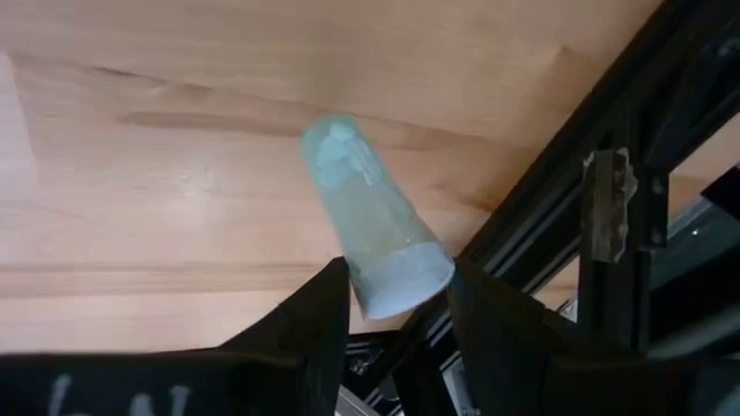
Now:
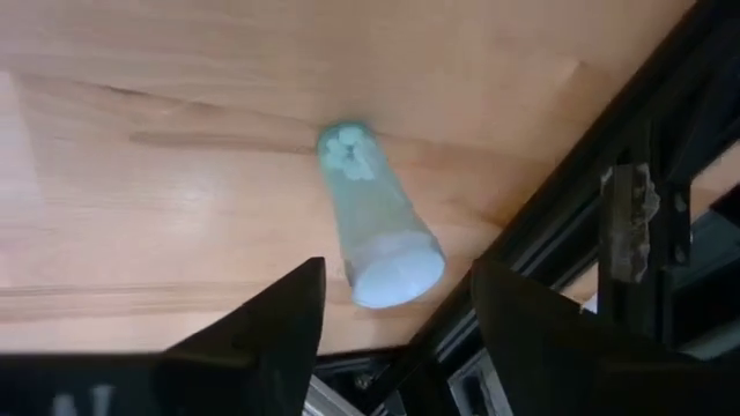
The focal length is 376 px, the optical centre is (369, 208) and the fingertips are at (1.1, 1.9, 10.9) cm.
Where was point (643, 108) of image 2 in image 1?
[623, 93]
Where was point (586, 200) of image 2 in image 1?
[571, 184]
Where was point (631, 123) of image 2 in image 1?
[613, 108]
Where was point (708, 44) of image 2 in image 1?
[683, 32]
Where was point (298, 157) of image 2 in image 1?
[289, 141]
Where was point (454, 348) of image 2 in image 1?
[444, 334]
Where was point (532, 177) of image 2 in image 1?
[519, 161]
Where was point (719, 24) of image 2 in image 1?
[693, 13]
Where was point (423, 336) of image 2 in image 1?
[415, 322]
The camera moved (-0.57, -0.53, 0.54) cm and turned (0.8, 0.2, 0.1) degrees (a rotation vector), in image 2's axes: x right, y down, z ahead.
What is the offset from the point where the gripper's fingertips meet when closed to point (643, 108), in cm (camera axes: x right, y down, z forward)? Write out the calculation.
In image 1: (623, 93)
Lens distortion: small
Without the rotation = (623, 93) rotated by (-0.8, -0.2, -0.1) degrees = (620, 99)
Shift in x = 620 - 643 = -23 px
Pixels from centre = 620 - 369 = 251 px
Depth = (focal length × move right - pixels from centre × move ahead) / shift = (376 × (-0.57) - 251 × 0.54) / (-23) = (-214.32 - 135.54) / (-23) = -349.86 / (-23) = 15.2 cm
Right of the camera = (x - centre x) × depth / focal length = (643 - 369) × 15.2 / 376 = 11.1 cm
Down from the camera = (y - centre y) × depth / focal length = (108 - 208) × 15.2 / 376 = -4.0 cm
Offset = (right, down, depth) - fingertips = (11.1, -4.0, 15.2) - (1.1, 1.9, 10.9) = (10.0, -5.9, 4.3) cm
Is that point where the fingertips would close? no
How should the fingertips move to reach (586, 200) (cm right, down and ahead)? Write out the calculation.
In image 1: (571, 184)
Lens distortion: small
Without the rotation = (571, 184) rotated by (-0.8, -0.2, -0.1) degrees = (569, 189)
Shift in x = 569 - 586 = -17 px
Pixels from centre = 569 - 369 = 200 px
Depth = (focal length × move right - pixels from centre × move ahead) / shift = (376 × (-0.57) - 200 × 0.54) / (-17) = (-214.32 - 108) / (-17) = -322.32 / (-17) = 19.0 cm
Right of the camera = (x - centre x) × depth / focal length = (586 - 369) × 19.0 / 376 = 11.0 cm
Down from the camera = (y - centre y) × depth / focal length = (200 - 208) × 19.0 / 376 = -0.4 cm
Offset = (right, down, depth) - fingertips = (11.0, -0.4, 19.0) - (1.1, 1.9, 10.9) = (9.9, -2.3, 8.1) cm
Is that point where the fingertips would close? no
